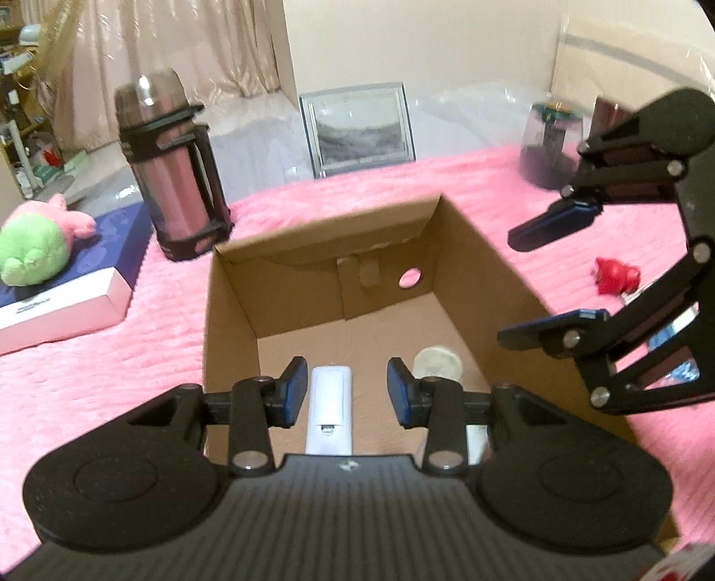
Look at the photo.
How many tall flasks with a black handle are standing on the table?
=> just one
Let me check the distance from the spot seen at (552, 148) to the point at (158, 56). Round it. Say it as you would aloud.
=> one hundred eighty-two centimetres
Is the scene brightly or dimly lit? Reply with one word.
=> Bright
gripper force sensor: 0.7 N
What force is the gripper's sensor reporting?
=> The gripper's sensor is reporting a force of 0.7 N.
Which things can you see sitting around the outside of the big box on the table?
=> a flask, a pink and green plush toy, a framed panel, a small red object
